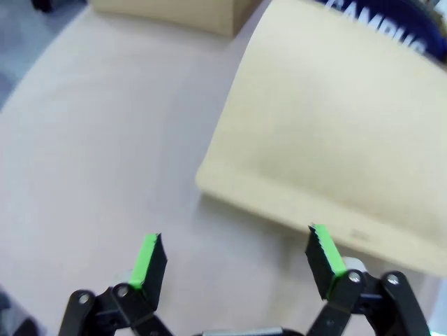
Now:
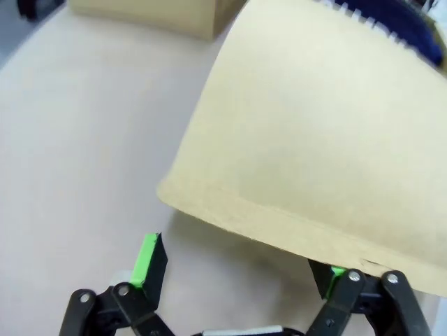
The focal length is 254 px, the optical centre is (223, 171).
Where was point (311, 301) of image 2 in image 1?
hidden
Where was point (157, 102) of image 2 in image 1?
[185, 99]
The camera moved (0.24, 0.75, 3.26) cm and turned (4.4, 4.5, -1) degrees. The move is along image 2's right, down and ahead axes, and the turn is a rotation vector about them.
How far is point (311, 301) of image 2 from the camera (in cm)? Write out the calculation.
Match in image 1: hidden, so can't triangulate
Estimated depth ≈ 17.0 cm
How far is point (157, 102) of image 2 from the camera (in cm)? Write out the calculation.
Match in image 1: (185, 99)
Lens distortion: small
With the camera's turn undone = (185, 99) rotated by (-4.4, -4.5, 1) degrees = (166, 118)
Disparity in y = 118 - 102 = 16 px
Pixels from centre = 118 - 171 = -53 px
Depth = (focal length · move down - pixels from centre · move ahead) / disparity = (254 · 0.75 - (-53) · 3.26) / 16 = (190.5 - (-172.78)) / 16 = 363.28 / 16 = 22.7 cm
